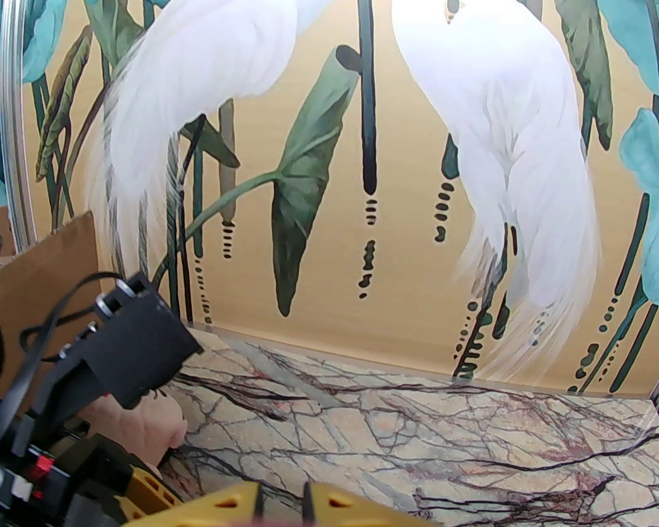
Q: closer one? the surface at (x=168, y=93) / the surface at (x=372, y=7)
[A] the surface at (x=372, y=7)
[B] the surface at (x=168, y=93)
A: [A] the surface at (x=372, y=7)
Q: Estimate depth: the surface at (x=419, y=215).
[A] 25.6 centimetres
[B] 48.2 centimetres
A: [B] 48.2 centimetres
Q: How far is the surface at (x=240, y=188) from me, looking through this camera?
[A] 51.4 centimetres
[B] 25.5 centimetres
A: [A] 51.4 centimetres
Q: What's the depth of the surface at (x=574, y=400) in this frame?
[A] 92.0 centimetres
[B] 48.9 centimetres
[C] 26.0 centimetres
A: [B] 48.9 centimetres
